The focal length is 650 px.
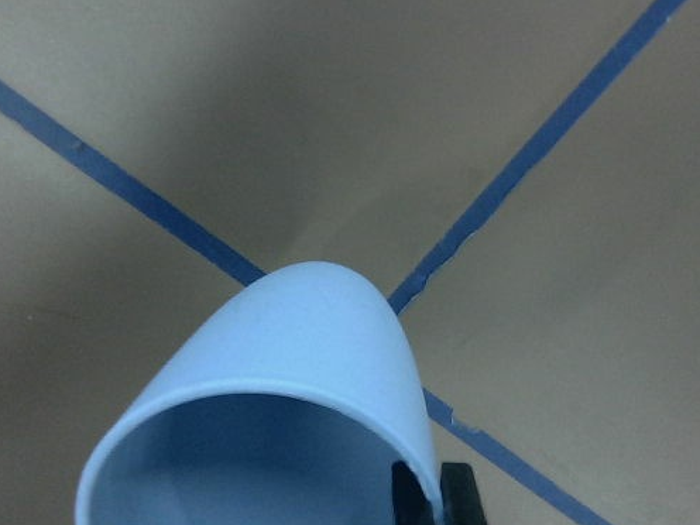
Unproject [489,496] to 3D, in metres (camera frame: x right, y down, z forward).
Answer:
(0.066, 0.111, 0.306)

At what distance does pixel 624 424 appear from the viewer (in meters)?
0.300

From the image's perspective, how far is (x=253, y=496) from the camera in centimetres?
19.5

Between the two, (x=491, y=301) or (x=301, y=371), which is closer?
(x=301, y=371)

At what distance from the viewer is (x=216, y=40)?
24.9 cm

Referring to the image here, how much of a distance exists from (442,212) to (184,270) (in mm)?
109

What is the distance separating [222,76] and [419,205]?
0.092 meters

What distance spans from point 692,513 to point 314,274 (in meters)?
0.239

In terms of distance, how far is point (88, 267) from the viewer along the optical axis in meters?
0.269

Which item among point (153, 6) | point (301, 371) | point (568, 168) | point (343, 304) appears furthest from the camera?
point (568, 168)

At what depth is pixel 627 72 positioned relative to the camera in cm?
25.8

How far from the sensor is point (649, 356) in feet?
0.956

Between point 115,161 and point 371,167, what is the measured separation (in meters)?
0.100

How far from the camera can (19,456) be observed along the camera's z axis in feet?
0.951

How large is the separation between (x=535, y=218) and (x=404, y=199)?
5.6 centimetres

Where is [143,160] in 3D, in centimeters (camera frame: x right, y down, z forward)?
(-8.0, -4.0, 25.9)

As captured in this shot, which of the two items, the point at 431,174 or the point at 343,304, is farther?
the point at 431,174

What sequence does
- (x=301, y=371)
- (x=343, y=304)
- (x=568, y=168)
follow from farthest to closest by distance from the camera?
(x=568, y=168), (x=343, y=304), (x=301, y=371)

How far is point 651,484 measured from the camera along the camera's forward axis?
309 mm

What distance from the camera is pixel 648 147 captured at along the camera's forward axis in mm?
267

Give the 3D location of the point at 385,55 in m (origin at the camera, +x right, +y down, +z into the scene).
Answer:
(0.014, -0.080, 0.253)

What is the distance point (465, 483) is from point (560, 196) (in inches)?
6.30
